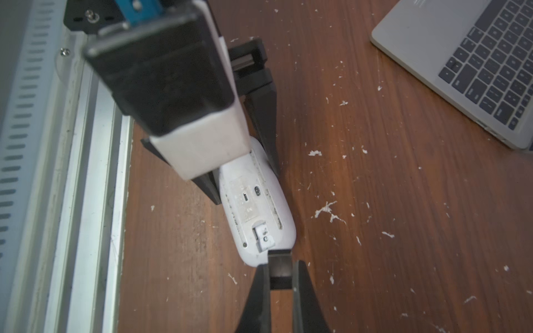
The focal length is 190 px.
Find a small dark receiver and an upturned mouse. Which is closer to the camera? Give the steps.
Small dark receiver: at (279, 265), depth ≈ 8.6 cm
Upturned mouse: at (256, 199), depth ≈ 16.5 cm
Depths: 8.6 < 16.5
Closer: small dark receiver
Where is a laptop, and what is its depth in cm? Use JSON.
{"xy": [432, 58], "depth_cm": 22.6}
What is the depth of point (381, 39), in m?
0.232
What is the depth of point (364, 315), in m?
0.169
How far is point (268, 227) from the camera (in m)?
0.159
